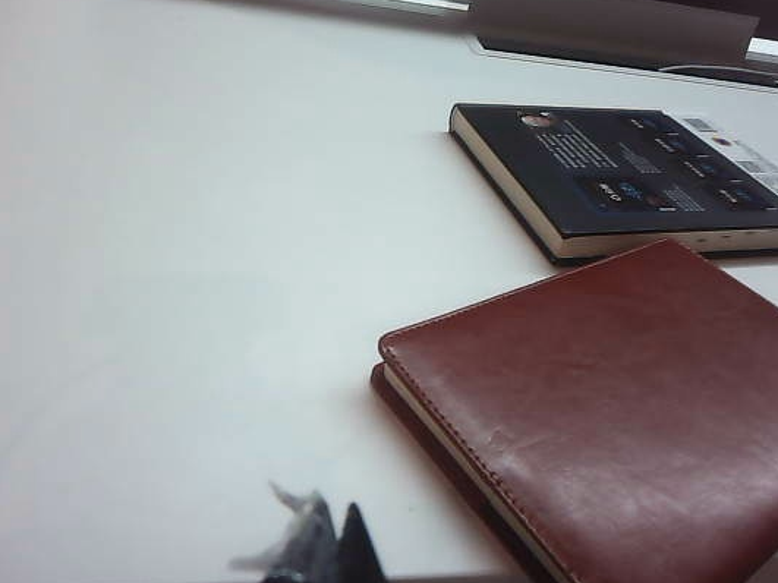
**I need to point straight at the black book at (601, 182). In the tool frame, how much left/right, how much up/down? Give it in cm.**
Move the gripper 14.1 centimetres to the right and 8.9 centimetres down.

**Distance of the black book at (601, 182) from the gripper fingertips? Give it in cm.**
Around 38.6 centimetres to the black book at (601, 182).

